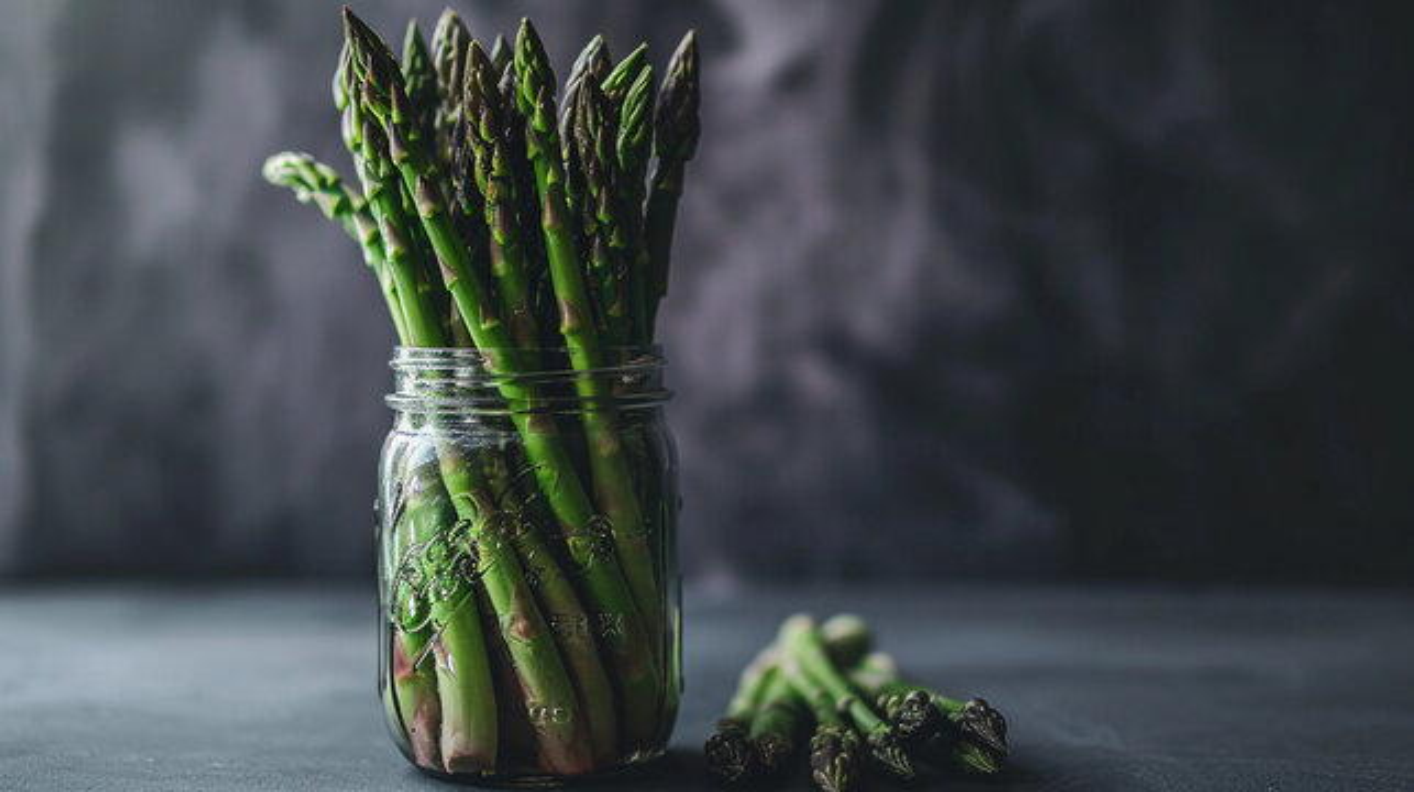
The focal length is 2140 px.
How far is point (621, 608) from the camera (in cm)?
62.0
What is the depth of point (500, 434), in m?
0.620
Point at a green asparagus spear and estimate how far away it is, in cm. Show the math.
Location: (517, 392)
Opposite edges: (346, 9), (649, 735)
Span in the image = √((649 − 346)² + (735 − 9)²) = 787 px
True span ≈ 22.7 cm
Depth = focal length × true span ÷ span in the image = 2140 × 22.7 ÷ 787 = 61.7 cm
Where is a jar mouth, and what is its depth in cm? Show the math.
Location: (526, 381)
Opposite edges: (394, 381), (660, 379)
Span in the image = √((660 − 394)² + (381 − 379)²) = 266 px
True span ≈ 7.7 cm
Depth = focal length × true span ÷ span in the image = 2140 × 7.7 ÷ 266 = 61.9 cm
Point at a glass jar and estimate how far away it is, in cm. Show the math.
Location: (528, 564)
Opposite edges: (524, 353), (533, 784)
Span in the image = √((533 − 524)² + (784 − 353)²) = 431 px
True span ≈ 12.4 cm
Depth = focal length × true span ÷ span in the image = 2140 × 12.4 ÷ 431 = 61.6 cm
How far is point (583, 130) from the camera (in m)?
0.638
